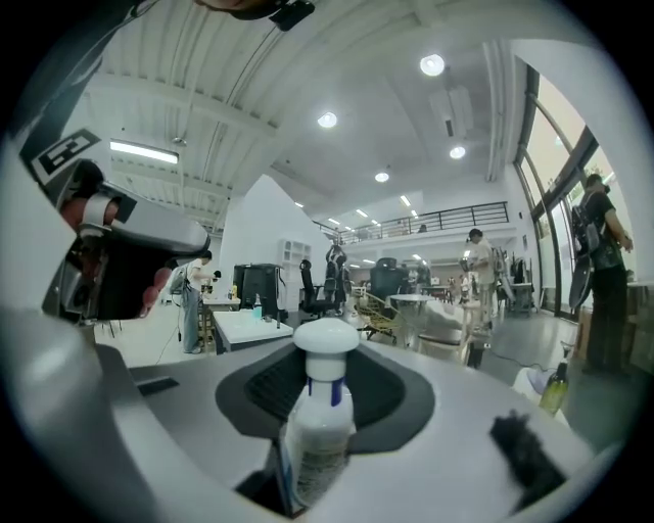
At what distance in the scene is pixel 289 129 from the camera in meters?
1.309

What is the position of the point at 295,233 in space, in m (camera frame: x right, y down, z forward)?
(-1.000, -0.865, 4.338)

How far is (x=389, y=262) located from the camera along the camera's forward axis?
1860 mm

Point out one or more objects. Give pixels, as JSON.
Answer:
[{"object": "domed white cap", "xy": [325, 338]}, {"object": "white bottle", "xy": [319, 424]}]

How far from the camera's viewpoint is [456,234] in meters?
4.427

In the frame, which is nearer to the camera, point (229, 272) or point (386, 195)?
point (229, 272)

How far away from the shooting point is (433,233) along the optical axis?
195.42 inches

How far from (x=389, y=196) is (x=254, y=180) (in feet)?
20.115

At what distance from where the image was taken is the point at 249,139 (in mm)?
1562

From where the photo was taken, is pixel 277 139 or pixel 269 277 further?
pixel 269 277

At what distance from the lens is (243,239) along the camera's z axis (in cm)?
291.7

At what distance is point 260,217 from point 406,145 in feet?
17.074

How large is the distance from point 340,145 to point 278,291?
5.112m

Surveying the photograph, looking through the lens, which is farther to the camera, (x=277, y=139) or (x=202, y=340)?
(x=202, y=340)

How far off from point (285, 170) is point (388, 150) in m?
4.213

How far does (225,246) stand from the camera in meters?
2.418

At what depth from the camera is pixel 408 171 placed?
17.666 ft

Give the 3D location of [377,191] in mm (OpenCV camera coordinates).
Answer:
(2231, -3393, 6695)
